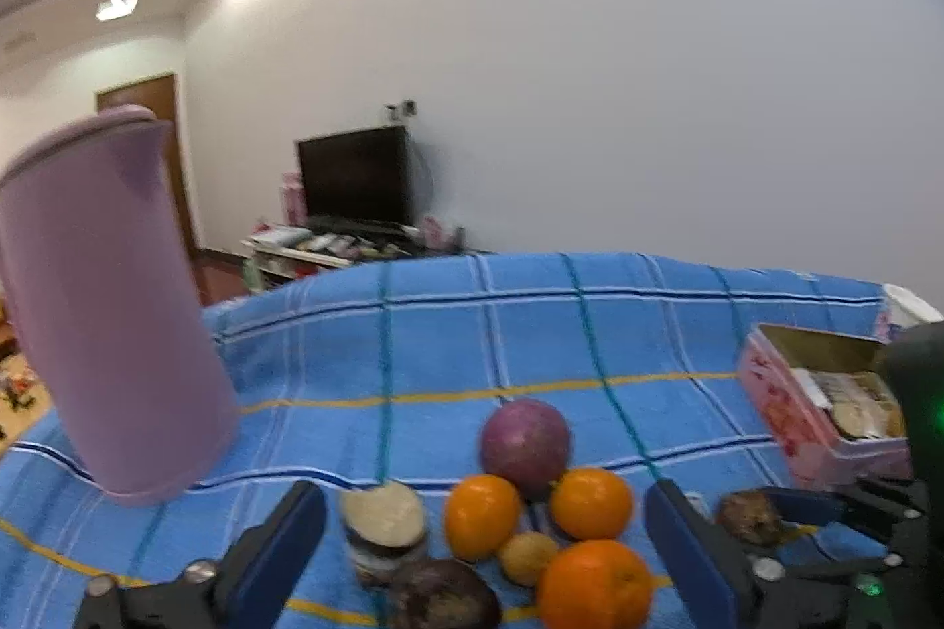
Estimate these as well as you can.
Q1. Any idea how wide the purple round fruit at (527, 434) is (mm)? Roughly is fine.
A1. 46 millimeters

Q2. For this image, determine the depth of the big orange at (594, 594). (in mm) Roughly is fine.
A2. 124 millimeters

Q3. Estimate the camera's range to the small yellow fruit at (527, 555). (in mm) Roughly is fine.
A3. 163 millimeters

